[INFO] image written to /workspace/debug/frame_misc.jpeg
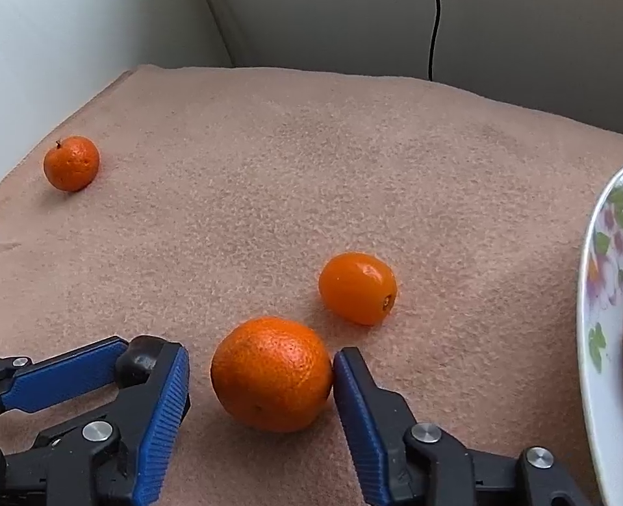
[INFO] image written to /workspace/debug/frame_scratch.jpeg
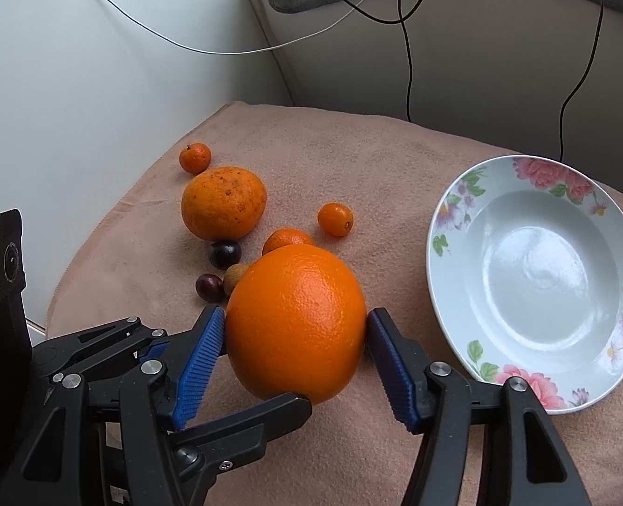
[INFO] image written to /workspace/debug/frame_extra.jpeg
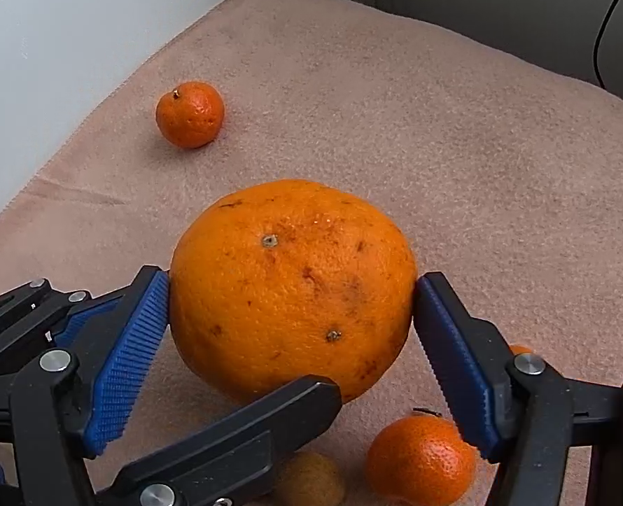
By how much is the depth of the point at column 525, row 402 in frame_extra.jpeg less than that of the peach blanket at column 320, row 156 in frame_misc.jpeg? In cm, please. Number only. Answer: 12.8
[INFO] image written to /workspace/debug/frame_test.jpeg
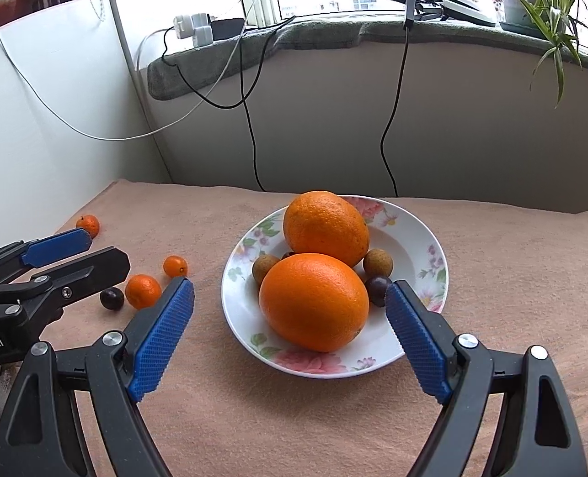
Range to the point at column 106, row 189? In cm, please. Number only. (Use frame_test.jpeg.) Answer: 45.6
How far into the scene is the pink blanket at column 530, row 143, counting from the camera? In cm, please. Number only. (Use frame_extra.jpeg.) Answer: 18.1
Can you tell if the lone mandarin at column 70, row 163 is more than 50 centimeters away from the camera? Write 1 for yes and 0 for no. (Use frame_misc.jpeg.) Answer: 0
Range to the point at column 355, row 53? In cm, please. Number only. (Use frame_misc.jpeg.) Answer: 37.4
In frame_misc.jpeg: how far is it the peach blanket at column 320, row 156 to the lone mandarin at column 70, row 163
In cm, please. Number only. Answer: 16.3
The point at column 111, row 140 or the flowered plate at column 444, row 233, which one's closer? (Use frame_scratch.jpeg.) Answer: flowered plate at column 444, row 233
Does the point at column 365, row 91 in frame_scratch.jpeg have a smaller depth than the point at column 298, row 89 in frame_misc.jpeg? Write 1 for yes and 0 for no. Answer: 0
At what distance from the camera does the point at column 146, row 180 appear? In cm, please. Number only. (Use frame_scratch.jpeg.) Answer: 35.2
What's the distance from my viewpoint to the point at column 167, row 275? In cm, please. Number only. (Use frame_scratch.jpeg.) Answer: 24.5
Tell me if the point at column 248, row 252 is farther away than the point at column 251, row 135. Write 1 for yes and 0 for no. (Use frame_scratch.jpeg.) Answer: 0
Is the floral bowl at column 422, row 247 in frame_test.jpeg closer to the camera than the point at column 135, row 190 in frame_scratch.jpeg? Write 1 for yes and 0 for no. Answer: 1
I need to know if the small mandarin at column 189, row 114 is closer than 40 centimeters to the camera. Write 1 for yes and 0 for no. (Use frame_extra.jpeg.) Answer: 1
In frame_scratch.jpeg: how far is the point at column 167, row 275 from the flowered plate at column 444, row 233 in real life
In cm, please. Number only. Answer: 23.4
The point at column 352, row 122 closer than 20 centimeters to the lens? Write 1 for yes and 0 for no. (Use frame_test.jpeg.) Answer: 0
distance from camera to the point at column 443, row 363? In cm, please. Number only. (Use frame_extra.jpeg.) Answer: 9.7
